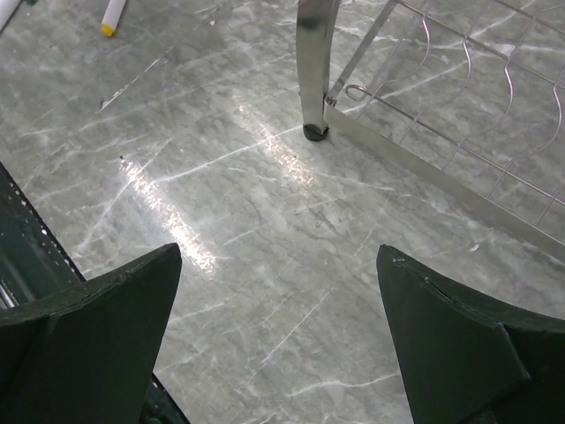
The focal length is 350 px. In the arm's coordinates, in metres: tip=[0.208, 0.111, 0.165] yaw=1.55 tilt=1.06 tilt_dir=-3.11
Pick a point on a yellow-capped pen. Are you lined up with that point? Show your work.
Yellow-capped pen: at (110, 19)
Going straight down, the gripper lands at: (302, 263)
Gap right in the image ≈ -0.195 m
Gap up in the image ≈ 0.246 m
Image right, in the arm's axes = (cos(yaw), sin(yaw)) = (cos(1.55), sin(1.55)) = (0.021, 1.000)
Image up, in the arm's axes = (-sin(yaw), cos(yaw)) = (-1.000, 0.021)
Move = gap right × image right + gap up × image up = -0.195 × (0.021, 1.000) + 0.246 × (-1.000, 0.021) = (-0.250, -0.190) m
Goal = tip + move = (0.208, 0.111) + (-0.250, -0.190) = (-0.042, -0.079) m
Length of the move = √((-0.250)² + (-0.190)²) = 0.314 m
Lined up (within 0.02 m)? 0.314 ≥ 0.02, so no
